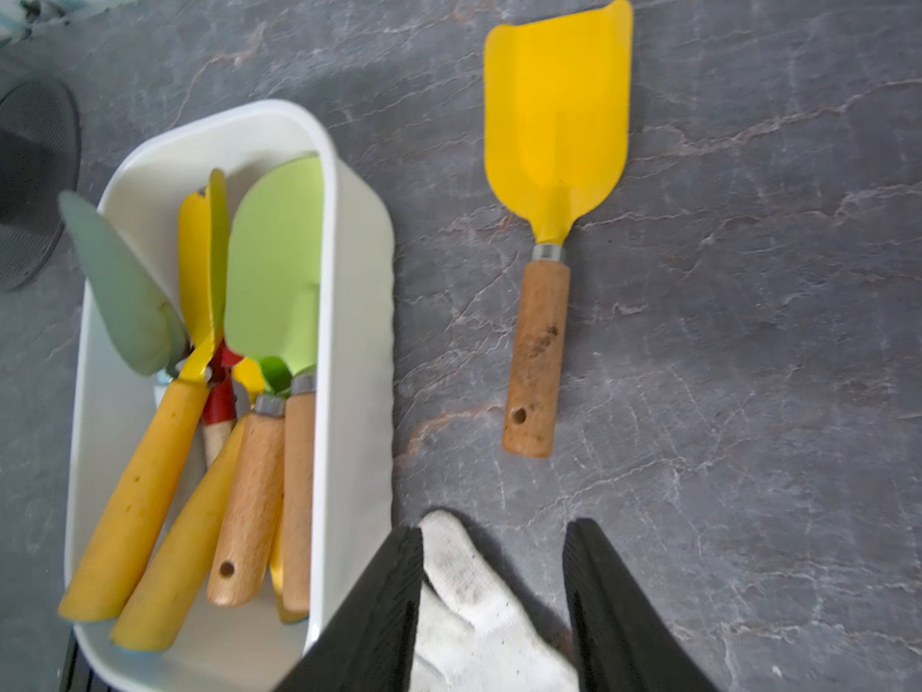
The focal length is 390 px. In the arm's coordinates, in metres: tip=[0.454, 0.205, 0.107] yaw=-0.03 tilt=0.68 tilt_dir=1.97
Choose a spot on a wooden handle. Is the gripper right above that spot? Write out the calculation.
Wooden handle: pixel (545, 289)
Spot straight below the gripper: (558, 478)
Error right in the picture ≈ 0.000 m
Error up in the picture ≈ 0.079 m
Picture right, in the arm's axes = (cos(yaw), sin(yaw)) = (cos(-0.03), sin(-0.03)) = (1.000, -0.030)
Picture up, in the arm's axes = (-sin(yaw), cos(yaw)) = (0.030, 1.000)
Move = error right × picture right + error up × picture up = 0.000 × (1.000, -0.030) + 0.079 × (0.030, 1.000) = (0.002, 0.079) m
New position = tip + move = (0.454, 0.205) + (0.002, 0.079) = (0.456, 0.284) m
Distance to move = √(0.002² + 0.079²) = 0.079 m
Lined up (within 0.02 m)? 0.079 ≥ 0.02, so no
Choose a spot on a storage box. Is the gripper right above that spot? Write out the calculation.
Storage box: pixel (234, 650)
Spot straight below the gripper: (558, 478)
Error right in the picture ≈ -0.148 m
Error up in the picture ≈ -0.075 m
Picture right, in the arm's axes = (cos(yaw), sin(yaw)) = (cos(-0.03), sin(-0.03)) = (1.000, -0.030)
Picture up, in the arm's axes = (-sin(yaw), cos(yaw)) = (0.030, 1.000)
Move = error right × picture right + error up × picture up = -0.148 × (1.000, -0.030) + (-0.075) × (0.030, 1.000) = (-0.150, -0.071) m
New position = tip + move = (0.454, 0.205) + (-0.150, -0.071) = (0.304, 0.134) m
Distance to move = √((-0.150)² + (-0.071)²) = 0.166 m
Lined up (within 0.02 m)? 0.166 ≥ 0.02, so no
